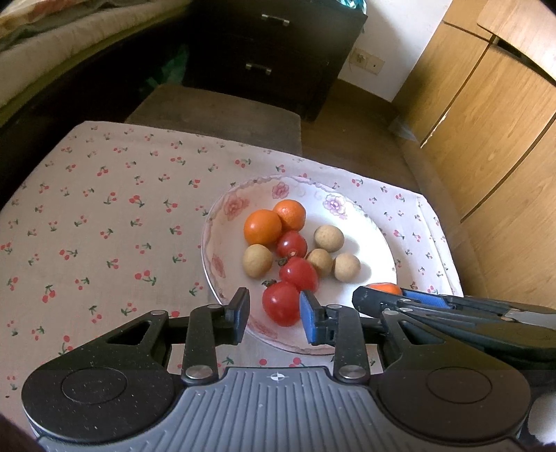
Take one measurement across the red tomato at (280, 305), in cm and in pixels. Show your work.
True size: about 3.5 cm
Opposite edges: (280, 281), (281, 325)
Apparent size = sqrt((281 - 280)^2 + (325 - 281)^2) = 44 px
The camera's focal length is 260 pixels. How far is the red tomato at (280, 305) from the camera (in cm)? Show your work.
Distance = focal length * true size / apparent size = 260 * 3.5 / 44 = 20.7 cm
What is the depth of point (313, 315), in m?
0.109
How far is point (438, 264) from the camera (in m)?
0.317
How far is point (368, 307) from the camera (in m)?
0.167
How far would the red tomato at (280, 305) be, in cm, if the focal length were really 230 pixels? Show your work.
Distance = focal length * true size / apparent size = 230 * 3.5 / 44 = 18.3 cm
